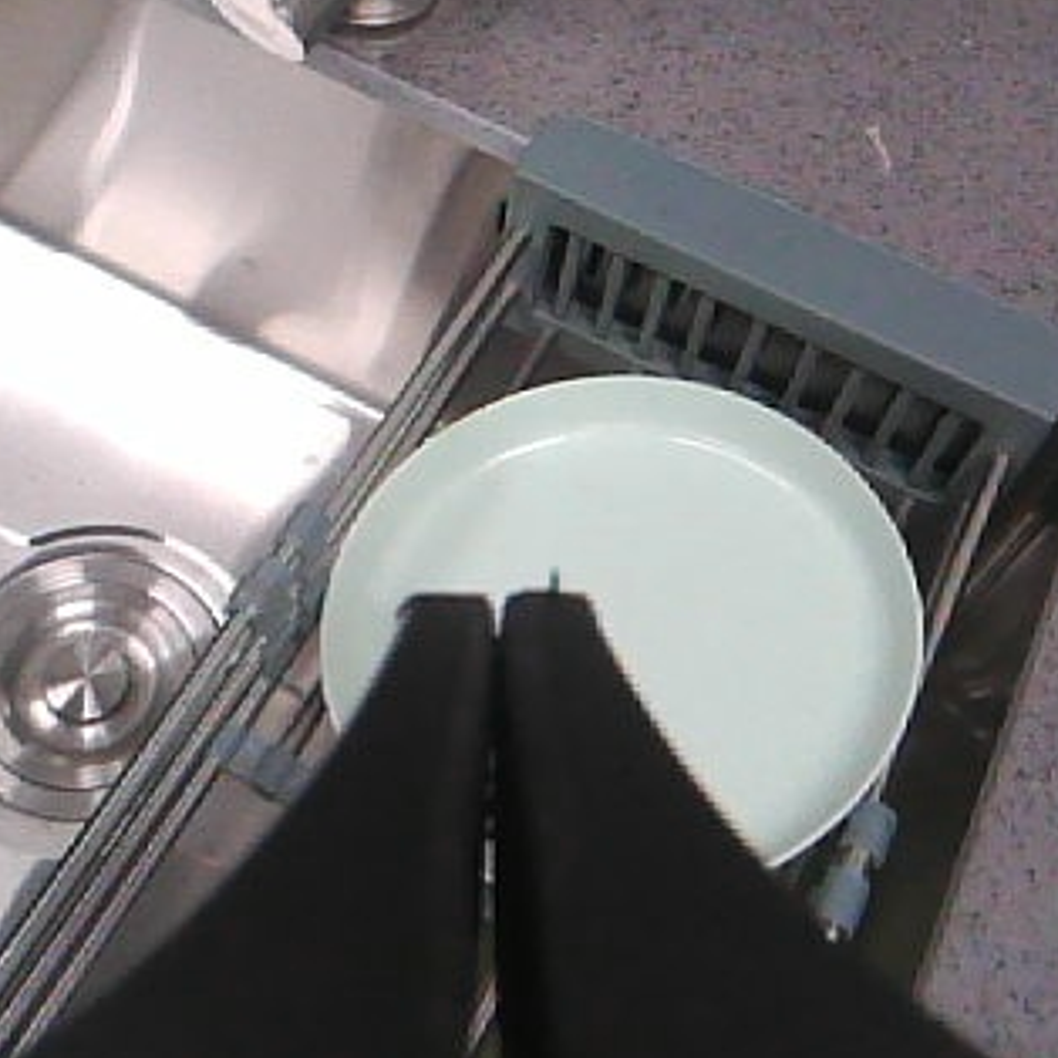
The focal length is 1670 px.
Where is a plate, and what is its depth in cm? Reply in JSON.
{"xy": [742, 567], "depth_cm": 53.1}
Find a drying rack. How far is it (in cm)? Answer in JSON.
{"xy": [635, 264], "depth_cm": 57.0}
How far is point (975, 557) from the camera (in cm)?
52.8
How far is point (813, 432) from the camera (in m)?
0.587
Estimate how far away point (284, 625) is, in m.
0.496
